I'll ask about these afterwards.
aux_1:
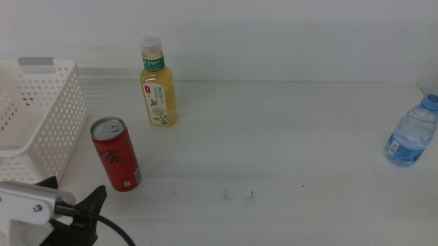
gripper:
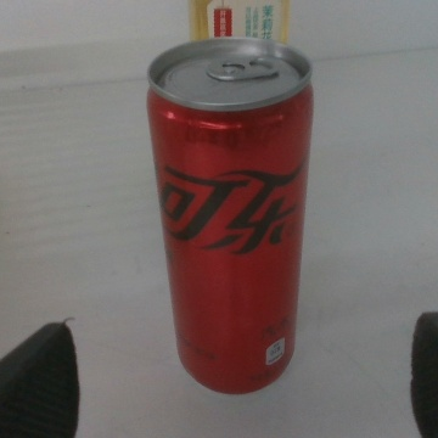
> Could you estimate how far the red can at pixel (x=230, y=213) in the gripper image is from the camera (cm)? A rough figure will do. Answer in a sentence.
It's about 19 cm away.
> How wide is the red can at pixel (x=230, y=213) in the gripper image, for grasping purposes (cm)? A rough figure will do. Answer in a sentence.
It measures about 5 cm.
